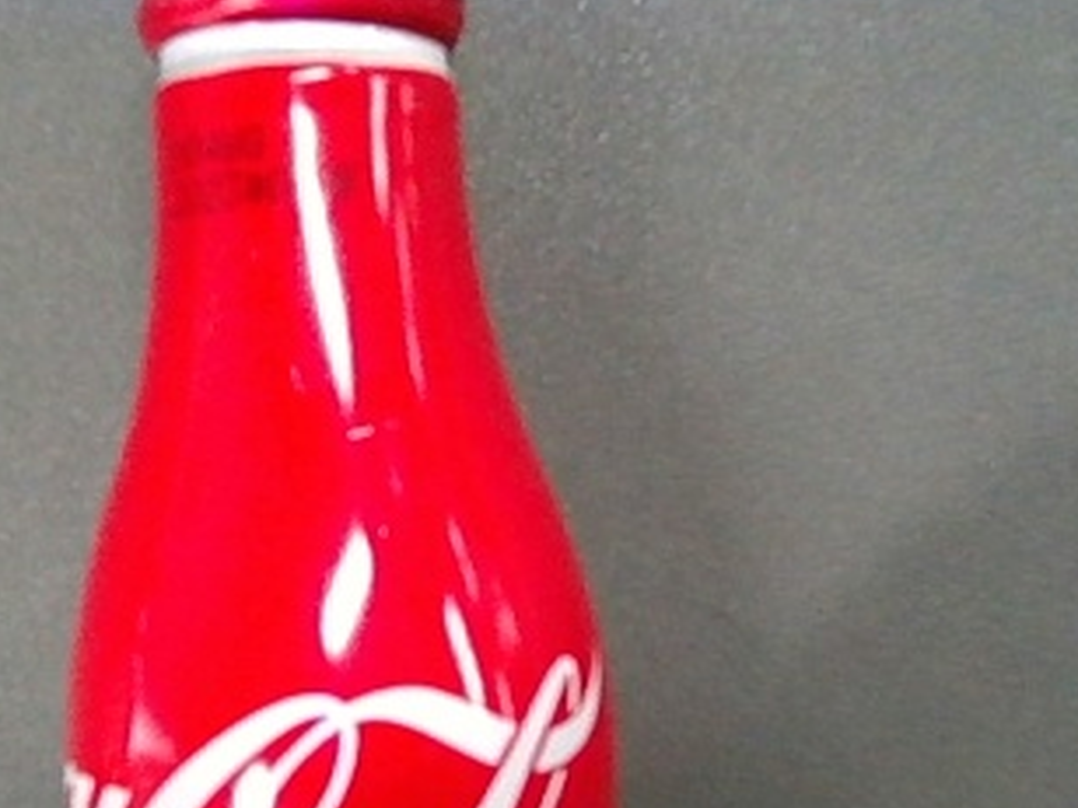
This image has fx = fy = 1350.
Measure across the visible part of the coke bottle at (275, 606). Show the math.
Actual size ≈ 4.1 cm
Opposite edges: (85, 606), (589, 606)
Apparent size = 589 - 85 = 504 px
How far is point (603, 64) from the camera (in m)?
0.148
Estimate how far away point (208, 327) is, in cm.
10.4
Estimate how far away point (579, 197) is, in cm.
14.9
